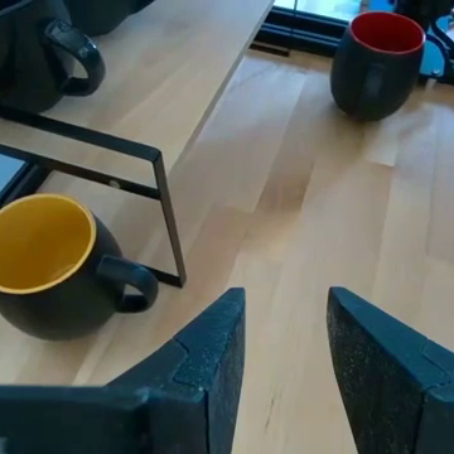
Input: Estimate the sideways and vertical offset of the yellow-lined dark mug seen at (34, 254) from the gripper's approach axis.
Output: left 7.4 inches, down 3.1 inches
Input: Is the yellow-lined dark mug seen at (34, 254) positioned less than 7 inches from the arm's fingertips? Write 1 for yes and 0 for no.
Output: 0
